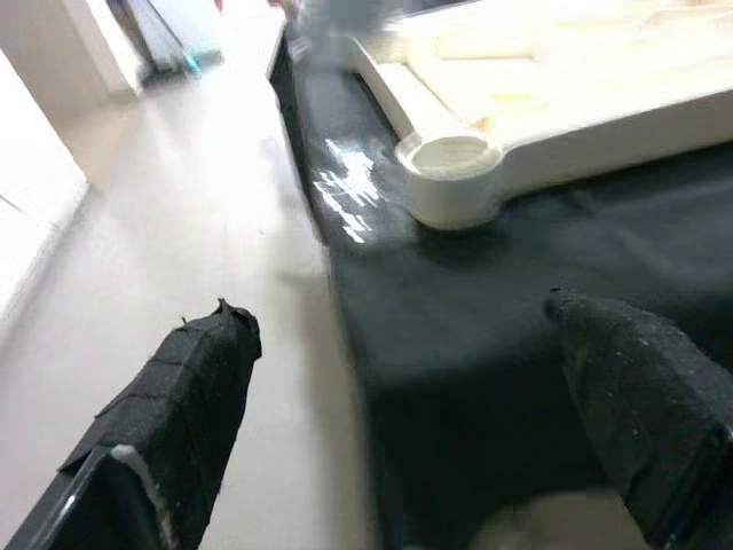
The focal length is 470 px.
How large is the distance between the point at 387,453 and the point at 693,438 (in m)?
0.17

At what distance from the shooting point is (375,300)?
0.801ft

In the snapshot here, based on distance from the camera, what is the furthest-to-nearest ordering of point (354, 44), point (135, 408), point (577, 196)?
point (354, 44), point (577, 196), point (135, 408)

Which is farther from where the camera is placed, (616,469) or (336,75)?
(336,75)

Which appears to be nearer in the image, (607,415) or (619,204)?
(607,415)

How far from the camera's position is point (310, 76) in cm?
59.1

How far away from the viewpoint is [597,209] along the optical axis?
27.9 cm

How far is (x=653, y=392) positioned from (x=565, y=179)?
0.25 metres

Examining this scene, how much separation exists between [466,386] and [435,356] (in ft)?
0.06

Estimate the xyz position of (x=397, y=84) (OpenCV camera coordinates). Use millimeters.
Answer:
(27, -193, 464)

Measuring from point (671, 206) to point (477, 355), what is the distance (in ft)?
0.52

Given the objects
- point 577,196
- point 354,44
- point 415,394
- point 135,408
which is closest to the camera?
point 135,408

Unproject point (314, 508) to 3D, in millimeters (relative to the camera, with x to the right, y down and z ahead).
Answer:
(-106, 432, 869)

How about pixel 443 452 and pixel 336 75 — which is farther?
pixel 336 75

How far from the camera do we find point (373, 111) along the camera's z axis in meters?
0.46

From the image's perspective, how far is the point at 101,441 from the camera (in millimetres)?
60

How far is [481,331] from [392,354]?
0.141 ft

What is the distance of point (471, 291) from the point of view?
239 mm

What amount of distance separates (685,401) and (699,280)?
198 mm

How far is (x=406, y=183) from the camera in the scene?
28.8 cm

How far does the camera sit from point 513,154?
0.28 m

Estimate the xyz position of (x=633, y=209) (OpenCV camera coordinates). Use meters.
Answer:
(0.155, -0.040, 0.273)

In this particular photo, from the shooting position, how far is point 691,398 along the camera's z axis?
63mm
